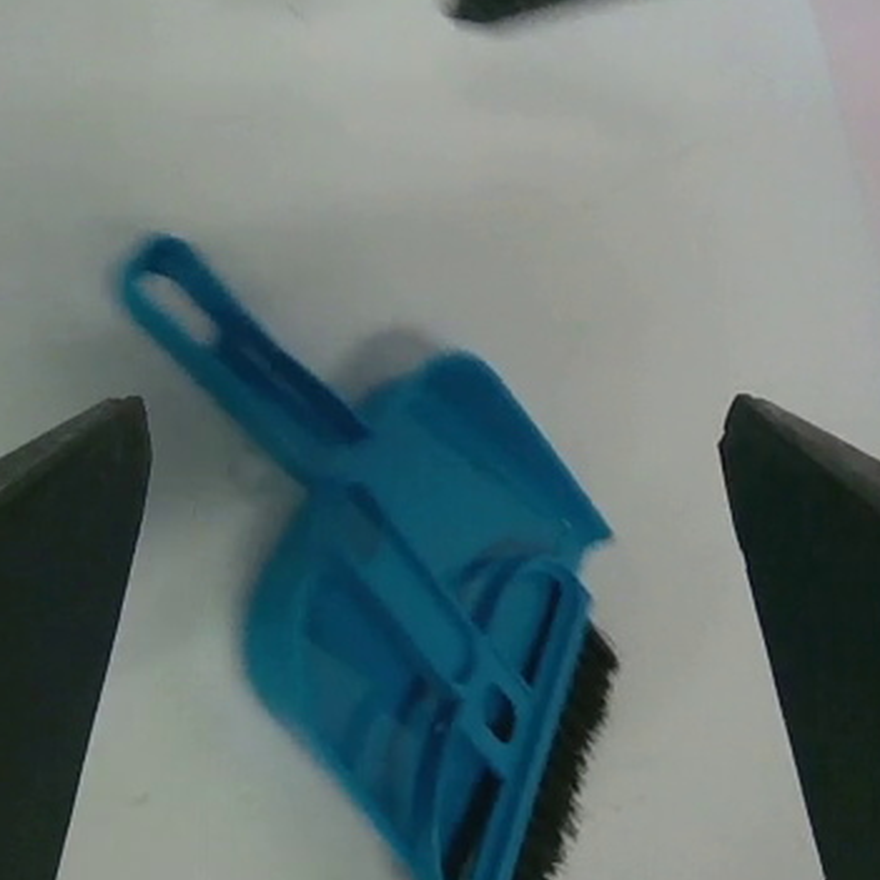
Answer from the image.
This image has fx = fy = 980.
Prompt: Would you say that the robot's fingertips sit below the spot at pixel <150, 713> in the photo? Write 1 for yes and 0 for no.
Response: 0

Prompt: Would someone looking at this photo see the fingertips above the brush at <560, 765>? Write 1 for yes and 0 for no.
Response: 1

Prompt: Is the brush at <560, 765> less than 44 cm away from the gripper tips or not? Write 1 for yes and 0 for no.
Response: 1

